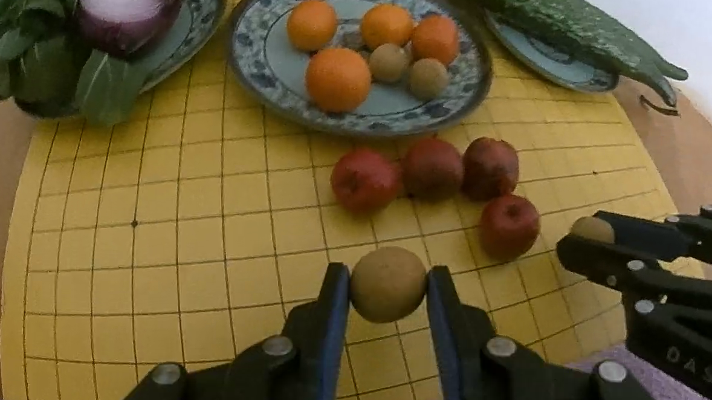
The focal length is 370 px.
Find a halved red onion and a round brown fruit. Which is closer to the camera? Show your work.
Halved red onion: at (131, 11), depth ≈ 15.7 cm
Round brown fruit: at (389, 283), depth ≈ 11.1 cm
Comparison: 11.1 < 15.7
Answer: round brown fruit
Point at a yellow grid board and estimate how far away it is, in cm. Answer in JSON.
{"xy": [158, 240], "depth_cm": 15.0}
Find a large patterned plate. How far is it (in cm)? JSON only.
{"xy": [255, 35], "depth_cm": 22.0}
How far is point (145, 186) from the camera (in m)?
0.162
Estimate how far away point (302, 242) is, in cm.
16.7
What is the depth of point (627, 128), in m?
0.273
